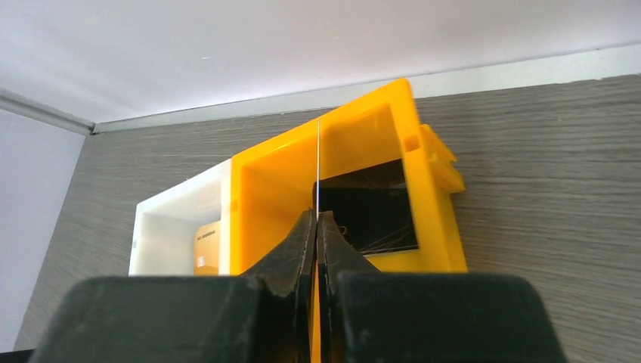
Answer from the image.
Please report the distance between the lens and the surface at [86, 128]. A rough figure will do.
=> 69 centimetres
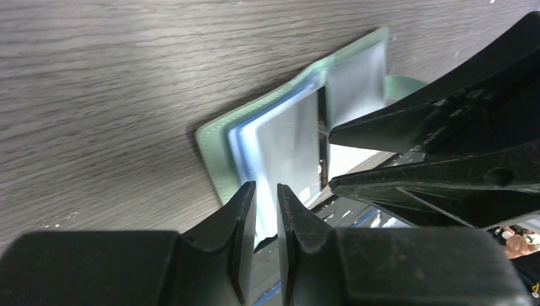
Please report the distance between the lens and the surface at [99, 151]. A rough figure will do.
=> 11 centimetres
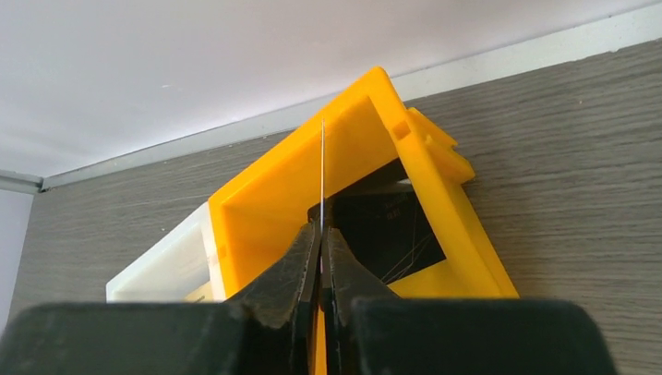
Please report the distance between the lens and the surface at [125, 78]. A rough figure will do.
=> 30 centimetres
